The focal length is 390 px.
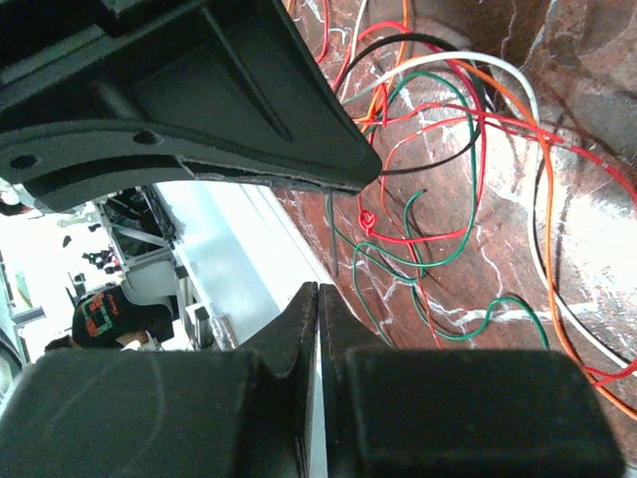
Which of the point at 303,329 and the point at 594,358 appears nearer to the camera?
the point at 303,329

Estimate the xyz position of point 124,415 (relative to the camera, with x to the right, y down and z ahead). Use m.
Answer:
(-0.016, 0.014, 0.032)

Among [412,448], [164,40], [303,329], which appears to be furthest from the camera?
[164,40]

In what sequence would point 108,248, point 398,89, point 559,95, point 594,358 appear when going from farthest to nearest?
point 108,248, point 398,89, point 594,358, point 559,95

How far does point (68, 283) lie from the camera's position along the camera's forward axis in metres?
2.904

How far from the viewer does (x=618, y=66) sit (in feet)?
0.407

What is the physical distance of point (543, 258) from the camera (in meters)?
0.167

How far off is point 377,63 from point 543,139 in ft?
0.326

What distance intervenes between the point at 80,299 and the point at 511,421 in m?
3.328

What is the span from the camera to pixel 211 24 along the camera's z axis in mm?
119

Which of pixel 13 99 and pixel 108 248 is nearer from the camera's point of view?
pixel 13 99

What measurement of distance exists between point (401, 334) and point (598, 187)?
0.532 feet

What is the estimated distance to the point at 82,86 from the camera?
10.8cm

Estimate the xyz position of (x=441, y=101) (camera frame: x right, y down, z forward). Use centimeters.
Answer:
(5.7, -6.6, 18.3)

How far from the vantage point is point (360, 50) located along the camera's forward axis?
0.705 feet

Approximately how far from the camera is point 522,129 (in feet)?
0.513

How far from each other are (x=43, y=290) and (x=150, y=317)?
1126mm

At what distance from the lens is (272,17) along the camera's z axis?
13.1cm

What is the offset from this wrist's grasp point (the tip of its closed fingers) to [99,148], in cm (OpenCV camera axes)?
(-6.0, -4.5, -3.5)

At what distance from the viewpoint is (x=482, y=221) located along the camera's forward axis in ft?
0.612

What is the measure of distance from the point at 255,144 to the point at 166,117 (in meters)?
0.028

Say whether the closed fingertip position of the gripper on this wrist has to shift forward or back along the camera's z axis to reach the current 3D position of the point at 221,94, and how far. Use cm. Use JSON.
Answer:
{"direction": "back", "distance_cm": 2.1}

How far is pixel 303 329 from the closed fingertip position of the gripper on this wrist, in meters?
0.053

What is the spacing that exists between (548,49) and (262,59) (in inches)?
4.03

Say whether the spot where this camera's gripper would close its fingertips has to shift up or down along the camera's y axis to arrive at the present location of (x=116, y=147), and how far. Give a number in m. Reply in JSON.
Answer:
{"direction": "up", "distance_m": 0.046}

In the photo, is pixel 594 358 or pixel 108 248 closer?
pixel 594 358

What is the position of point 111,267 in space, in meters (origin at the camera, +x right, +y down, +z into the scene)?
(-1.651, 0.200, 3.062)
